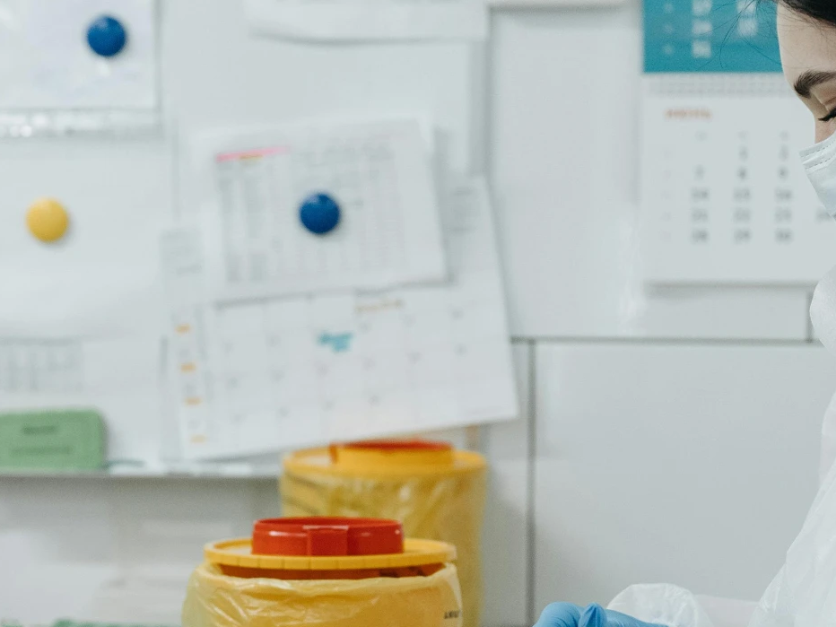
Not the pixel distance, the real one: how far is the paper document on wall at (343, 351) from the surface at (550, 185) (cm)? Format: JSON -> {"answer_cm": 24.5}
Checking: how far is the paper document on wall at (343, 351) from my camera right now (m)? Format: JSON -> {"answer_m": 2.611}
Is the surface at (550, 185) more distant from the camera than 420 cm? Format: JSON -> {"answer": false}
